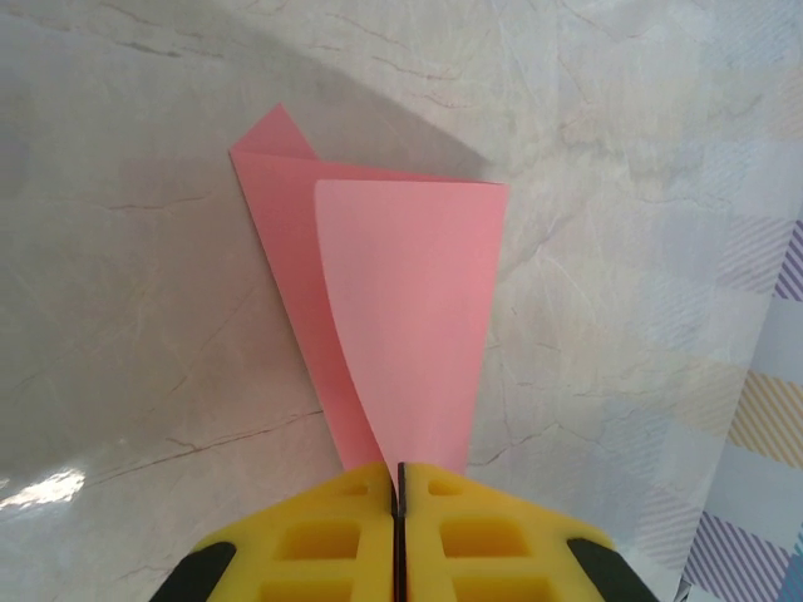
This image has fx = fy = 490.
Tell me whether the pink paper at (277, 166) is left or right of the end effector.
A) right
B) left
B) left
What advance is still needed to bring the fingertips level with the pink paper at (277, 166)?
A) 1.8 cm
B) 3.9 cm
B) 3.9 cm
